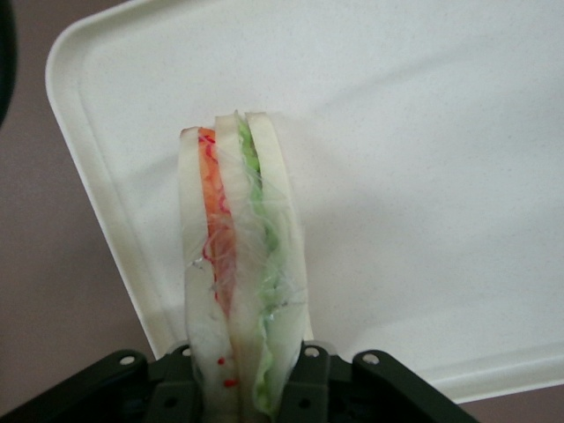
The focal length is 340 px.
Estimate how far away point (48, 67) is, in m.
0.182
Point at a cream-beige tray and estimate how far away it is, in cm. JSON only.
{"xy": [423, 175], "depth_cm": 18.8}
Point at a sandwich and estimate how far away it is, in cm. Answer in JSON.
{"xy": [241, 263], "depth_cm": 12.3}
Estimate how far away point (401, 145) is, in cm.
18.5
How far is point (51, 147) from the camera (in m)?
0.202
